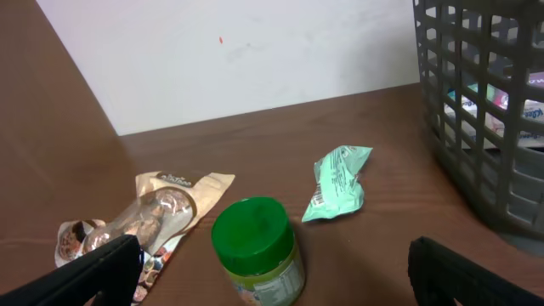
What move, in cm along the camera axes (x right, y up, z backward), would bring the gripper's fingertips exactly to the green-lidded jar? -1.5, -3.5, -11.8
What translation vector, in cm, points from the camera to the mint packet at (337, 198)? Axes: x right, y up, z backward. 6.7, -4.8, -29.3
